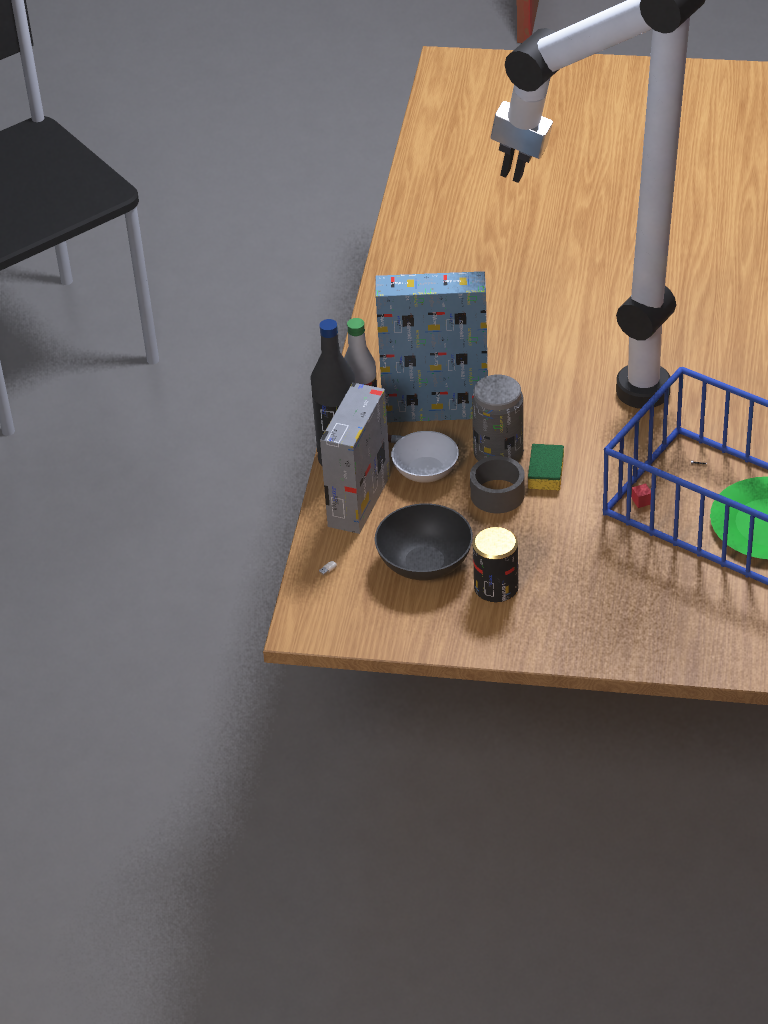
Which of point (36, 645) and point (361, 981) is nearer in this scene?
point (361, 981)

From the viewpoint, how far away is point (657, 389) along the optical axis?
419.4cm

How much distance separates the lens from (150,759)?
4467 mm

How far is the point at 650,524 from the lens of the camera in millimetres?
3958

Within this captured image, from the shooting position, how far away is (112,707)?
14.988ft

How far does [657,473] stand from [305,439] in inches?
54.84

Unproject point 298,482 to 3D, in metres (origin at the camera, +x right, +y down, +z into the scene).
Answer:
(-0.183, -0.063, 5.011)

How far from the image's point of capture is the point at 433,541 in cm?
398.1

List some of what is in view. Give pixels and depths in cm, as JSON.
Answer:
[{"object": "can", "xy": [495, 564], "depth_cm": 381.1}]

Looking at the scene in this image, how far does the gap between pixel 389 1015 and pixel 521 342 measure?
1.252m

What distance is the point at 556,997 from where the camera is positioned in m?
4.034

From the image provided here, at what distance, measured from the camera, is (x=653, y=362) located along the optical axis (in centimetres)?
416.2

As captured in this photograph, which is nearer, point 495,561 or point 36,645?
point 495,561

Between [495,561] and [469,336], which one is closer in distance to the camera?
[495,561]

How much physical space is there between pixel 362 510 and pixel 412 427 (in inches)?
10.61

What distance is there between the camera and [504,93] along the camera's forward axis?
16.279 ft

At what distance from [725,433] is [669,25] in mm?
774

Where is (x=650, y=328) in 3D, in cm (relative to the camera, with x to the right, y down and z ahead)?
(46.3, -31.9, 407.4)
